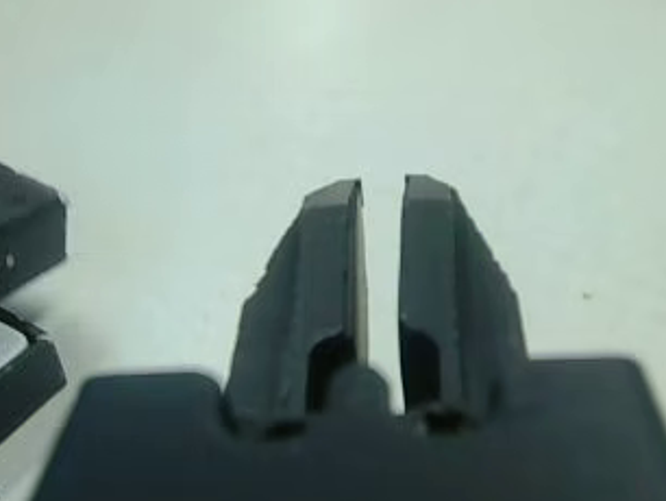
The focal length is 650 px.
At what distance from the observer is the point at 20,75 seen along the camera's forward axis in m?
0.34

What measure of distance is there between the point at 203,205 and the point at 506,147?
14.6cm

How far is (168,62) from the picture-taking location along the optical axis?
1.171 ft

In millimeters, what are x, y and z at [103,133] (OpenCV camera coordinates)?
(-104, -53, 300)

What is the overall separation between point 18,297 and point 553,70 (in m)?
0.30

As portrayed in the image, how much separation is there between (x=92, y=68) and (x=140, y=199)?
0.12 metres

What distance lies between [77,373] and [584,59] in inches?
12.97

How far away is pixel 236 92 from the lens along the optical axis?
0.34 m

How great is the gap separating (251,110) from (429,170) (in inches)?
3.81

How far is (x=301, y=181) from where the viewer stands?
27.7 centimetres

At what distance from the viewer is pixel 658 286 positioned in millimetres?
236

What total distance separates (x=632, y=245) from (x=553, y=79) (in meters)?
0.14

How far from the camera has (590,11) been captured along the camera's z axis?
1.442ft

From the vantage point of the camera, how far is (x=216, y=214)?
25.9 cm

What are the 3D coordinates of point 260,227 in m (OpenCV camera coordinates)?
(-0.028, -0.009, 0.254)

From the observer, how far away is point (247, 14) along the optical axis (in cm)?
41.1

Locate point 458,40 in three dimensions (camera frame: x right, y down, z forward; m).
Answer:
(0.079, -0.132, 0.397)

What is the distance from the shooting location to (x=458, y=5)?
0.44 metres
